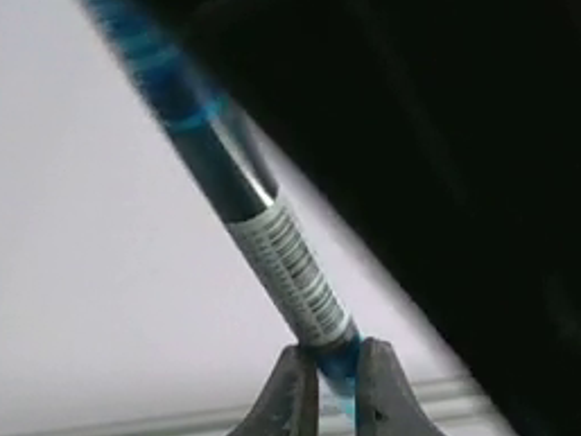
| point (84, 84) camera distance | 0.52 metres |
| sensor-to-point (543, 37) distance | 0.04 metres |
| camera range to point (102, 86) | 0.53 metres |
